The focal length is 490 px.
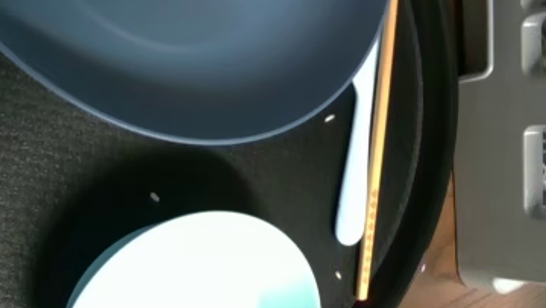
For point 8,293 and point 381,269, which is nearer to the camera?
point 8,293

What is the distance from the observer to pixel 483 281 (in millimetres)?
360

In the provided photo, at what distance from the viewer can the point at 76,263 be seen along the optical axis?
224mm

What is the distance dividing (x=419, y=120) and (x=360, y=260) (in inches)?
4.16

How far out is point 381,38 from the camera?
304 mm

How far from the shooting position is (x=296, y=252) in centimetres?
23.0

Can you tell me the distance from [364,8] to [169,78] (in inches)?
4.07

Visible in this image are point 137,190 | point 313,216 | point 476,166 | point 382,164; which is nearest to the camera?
point 137,190

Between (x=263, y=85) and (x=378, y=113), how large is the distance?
91 millimetres

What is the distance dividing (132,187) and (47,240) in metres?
0.041

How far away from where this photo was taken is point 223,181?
10.25 inches

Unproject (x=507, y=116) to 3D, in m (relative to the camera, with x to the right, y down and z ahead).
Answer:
(0.160, -0.026, 0.322)

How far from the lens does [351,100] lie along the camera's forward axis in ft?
0.995

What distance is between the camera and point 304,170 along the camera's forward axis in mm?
287

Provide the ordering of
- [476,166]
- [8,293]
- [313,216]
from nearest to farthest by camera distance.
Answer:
[8,293]
[313,216]
[476,166]

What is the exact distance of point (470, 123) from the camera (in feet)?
1.137

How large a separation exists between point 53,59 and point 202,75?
0.229 ft

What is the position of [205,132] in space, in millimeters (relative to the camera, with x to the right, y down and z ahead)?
(-27, -8, 206)

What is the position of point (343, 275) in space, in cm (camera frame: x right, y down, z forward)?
(4.5, 7.7, 30.6)

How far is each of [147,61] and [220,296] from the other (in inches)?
4.76

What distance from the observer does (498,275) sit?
346 millimetres

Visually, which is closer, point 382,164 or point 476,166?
point 382,164

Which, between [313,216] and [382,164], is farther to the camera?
[382,164]
